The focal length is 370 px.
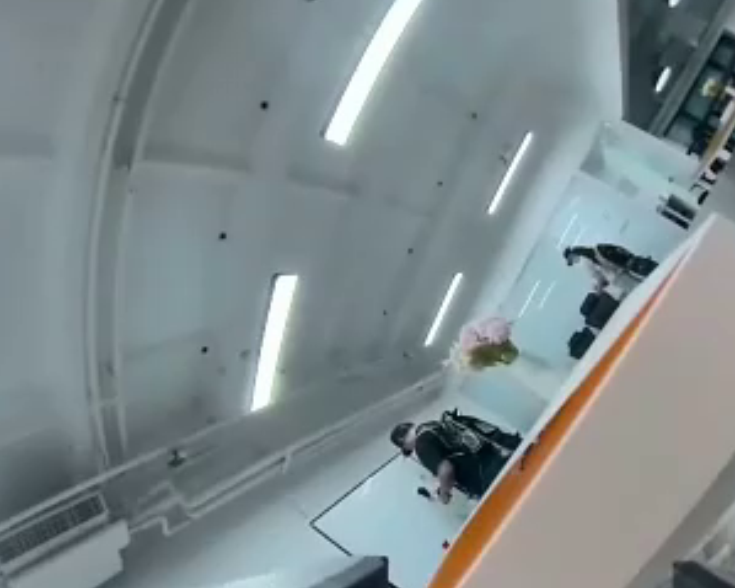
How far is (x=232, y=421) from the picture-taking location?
11.259 ft

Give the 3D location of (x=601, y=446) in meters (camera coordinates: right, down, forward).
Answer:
(0.079, 0.052, 0.103)

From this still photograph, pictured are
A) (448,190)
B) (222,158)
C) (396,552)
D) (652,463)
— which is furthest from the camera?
(448,190)

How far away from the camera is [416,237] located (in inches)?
226.20

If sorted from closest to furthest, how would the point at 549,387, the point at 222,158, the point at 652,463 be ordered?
the point at 652,463
the point at 549,387
the point at 222,158

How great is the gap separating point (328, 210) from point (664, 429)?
13.925 ft

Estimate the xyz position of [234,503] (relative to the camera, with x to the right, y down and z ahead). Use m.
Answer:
(-1.549, 2.087, 3.761)

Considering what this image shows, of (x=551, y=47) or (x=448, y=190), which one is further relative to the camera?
(x=448, y=190)

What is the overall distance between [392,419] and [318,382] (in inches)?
58.02

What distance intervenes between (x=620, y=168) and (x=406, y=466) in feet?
17.26

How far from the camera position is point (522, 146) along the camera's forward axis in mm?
4739

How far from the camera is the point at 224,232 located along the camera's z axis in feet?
11.20

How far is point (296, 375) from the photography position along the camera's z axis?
16.674 ft

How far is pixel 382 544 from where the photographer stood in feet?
7.45

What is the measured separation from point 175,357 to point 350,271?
7.454 ft

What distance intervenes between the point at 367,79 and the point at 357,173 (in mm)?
1729

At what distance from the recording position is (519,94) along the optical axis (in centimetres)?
550.2

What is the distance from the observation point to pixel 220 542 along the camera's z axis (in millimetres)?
3300

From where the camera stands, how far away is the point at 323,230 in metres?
4.30

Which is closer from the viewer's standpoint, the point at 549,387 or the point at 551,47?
the point at 549,387

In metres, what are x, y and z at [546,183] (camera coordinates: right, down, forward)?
(2.651, -1.858, 5.419)

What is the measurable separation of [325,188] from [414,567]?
11.508 feet

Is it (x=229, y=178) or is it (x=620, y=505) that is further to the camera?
(x=229, y=178)
